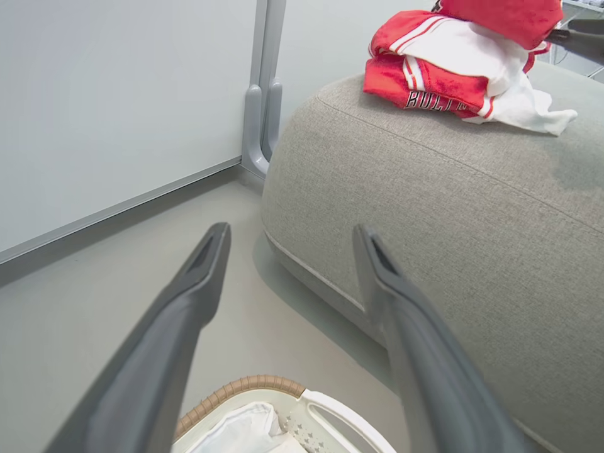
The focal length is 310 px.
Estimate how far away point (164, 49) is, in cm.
44.9
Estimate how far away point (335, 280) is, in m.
0.404
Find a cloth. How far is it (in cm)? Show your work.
Location: (446, 65)
Opposite edges: (464, 120), (483, 27)
Apparent span = sqrt((483 - 464)**2 + (120 - 27)**2) = 95 px
True span ~ 9.7 cm
Distance from the camera = focal length * true span / apparent span = 310 * 9.7 / 95 = 31.7 cm
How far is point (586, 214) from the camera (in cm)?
25.1
